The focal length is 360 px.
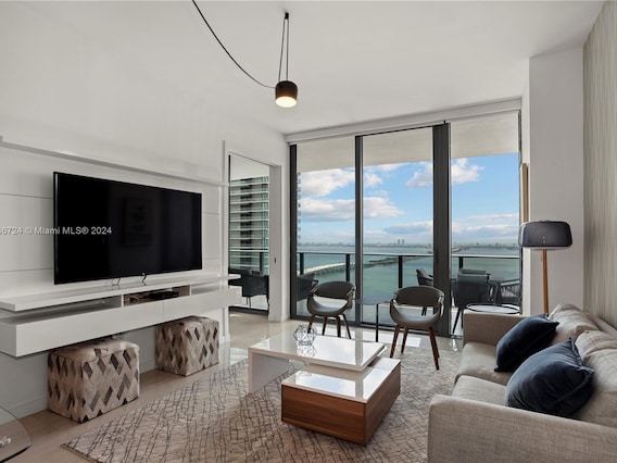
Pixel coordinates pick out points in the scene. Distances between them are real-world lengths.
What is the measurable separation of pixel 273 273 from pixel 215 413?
9.80 feet

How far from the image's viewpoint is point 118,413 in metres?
2.59

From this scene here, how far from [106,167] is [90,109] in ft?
1.56

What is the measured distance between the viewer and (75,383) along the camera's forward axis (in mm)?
2504

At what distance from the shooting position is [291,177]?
554 cm

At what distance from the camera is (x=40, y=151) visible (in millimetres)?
2552

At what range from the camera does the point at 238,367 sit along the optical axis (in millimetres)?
3423

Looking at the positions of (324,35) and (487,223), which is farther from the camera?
(487,223)

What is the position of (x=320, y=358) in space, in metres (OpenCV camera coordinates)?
(0.09, 0.90, 2.58)

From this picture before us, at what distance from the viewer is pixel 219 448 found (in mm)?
2152

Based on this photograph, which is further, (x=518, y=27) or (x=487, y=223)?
(x=487, y=223)

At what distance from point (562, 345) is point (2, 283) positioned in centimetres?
337

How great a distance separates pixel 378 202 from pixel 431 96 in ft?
5.05

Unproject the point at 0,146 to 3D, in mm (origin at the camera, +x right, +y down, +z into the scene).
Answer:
(-2007, -557, 2430)

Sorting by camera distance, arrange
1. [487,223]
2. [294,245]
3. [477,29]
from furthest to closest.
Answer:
[294,245]
[487,223]
[477,29]

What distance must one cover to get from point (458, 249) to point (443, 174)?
0.95 metres

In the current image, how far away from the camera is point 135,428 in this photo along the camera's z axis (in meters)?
2.38

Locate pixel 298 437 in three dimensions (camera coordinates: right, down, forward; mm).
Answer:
(-62, 1266, 2230)

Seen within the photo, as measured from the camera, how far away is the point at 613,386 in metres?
1.29

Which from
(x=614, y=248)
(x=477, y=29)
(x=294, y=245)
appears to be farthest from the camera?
(x=294, y=245)

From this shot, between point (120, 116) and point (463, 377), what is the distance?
3.37 meters

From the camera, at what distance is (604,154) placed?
95.9 inches
